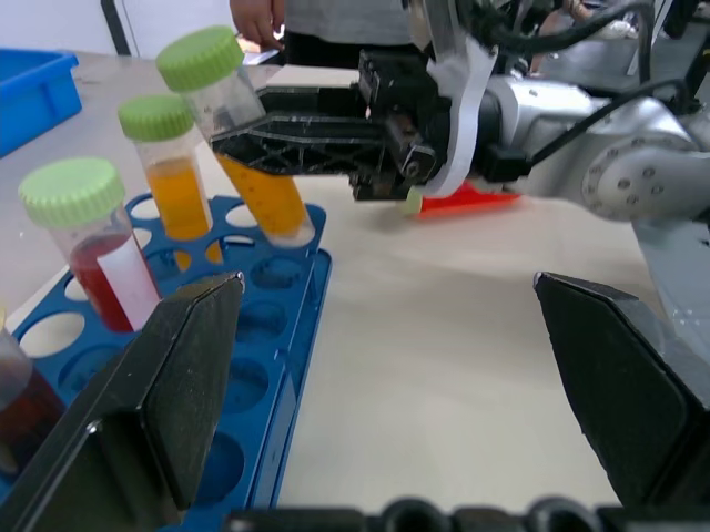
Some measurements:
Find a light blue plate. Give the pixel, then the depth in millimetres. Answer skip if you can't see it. skip
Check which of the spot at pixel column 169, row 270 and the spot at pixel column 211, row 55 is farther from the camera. spot at pixel column 169, row 270
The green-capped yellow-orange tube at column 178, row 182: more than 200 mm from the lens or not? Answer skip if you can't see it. yes
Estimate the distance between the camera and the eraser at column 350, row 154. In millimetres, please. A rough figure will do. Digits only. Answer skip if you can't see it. skip
